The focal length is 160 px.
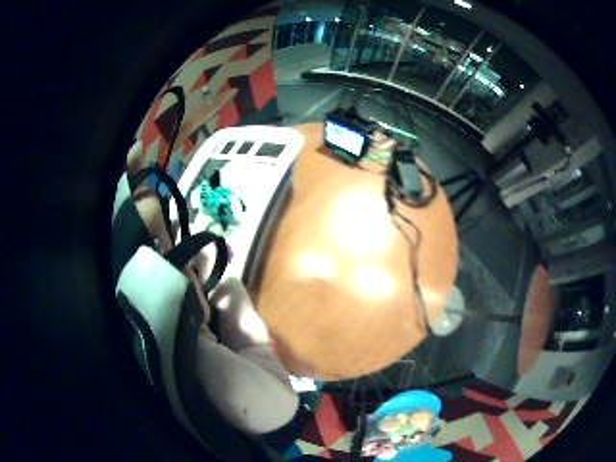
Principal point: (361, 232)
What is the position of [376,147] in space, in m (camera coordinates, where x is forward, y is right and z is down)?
(0.458, 0.048, -0.275)

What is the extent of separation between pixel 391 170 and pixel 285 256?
1.190ft

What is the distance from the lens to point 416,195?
0.413 meters

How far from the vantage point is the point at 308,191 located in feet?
1.236

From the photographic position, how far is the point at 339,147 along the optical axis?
41.4 cm

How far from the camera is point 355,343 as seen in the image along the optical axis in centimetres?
28.1

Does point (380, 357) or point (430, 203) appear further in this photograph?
point (430, 203)

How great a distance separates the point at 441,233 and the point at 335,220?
0.289 metres

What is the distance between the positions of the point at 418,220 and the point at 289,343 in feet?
1.419

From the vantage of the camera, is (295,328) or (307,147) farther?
(307,147)

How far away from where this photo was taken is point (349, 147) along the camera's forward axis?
0.397m

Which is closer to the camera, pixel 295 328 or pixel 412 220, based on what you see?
pixel 295 328

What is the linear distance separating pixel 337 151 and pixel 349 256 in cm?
30.7

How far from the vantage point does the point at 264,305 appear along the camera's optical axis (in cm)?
27.6

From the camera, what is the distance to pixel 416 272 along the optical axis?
0.349 metres

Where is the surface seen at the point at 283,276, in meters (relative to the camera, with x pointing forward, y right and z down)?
(0.306, -0.167, 0.094)

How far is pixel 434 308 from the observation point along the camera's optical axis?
1.101 feet

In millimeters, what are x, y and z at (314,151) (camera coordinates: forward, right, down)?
(427, -142, -249)

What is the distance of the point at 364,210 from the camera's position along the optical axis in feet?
1.258

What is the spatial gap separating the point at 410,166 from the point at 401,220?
0.539 ft

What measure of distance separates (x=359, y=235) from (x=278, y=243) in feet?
0.612
